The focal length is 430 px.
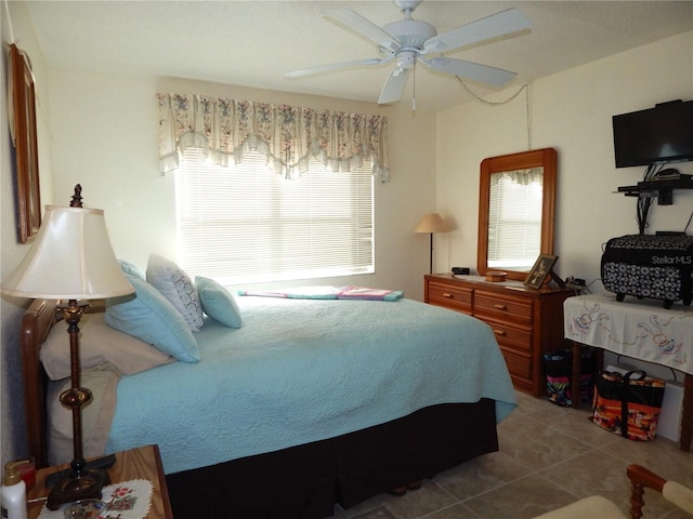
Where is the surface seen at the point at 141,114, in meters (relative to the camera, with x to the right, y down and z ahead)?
(-1.63, -1.16, 3.44)

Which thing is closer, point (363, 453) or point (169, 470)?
point (169, 470)

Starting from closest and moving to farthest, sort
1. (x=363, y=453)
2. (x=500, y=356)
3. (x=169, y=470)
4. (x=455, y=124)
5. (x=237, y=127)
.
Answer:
1. (x=169, y=470)
2. (x=363, y=453)
3. (x=500, y=356)
4. (x=237, y=127)
5. (x=455, y=124)

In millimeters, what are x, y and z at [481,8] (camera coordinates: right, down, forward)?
(738, -1379, 2371)

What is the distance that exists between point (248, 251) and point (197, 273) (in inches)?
18.8

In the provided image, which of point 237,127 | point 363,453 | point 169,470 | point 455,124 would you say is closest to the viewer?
point 169,470

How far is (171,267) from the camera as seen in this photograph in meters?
2.22

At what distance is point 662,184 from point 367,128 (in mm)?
2501

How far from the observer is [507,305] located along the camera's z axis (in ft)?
11.5

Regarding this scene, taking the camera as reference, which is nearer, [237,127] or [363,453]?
[363,453]

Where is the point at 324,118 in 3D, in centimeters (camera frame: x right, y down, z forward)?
(-21, -133, 407)

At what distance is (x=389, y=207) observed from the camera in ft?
14.8

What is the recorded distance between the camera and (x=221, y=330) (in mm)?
2270

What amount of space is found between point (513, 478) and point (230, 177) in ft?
10.0

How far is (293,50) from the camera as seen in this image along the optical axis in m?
2.93

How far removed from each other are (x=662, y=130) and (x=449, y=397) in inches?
87.7

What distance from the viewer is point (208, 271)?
3744mm

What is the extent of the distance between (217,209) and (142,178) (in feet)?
2.04

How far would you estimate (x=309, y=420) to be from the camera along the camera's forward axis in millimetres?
1847

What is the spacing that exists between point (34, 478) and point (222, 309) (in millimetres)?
1170

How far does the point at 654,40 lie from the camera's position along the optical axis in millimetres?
2871

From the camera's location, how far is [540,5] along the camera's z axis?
2.37 metres

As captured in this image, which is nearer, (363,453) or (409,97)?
(363,453)
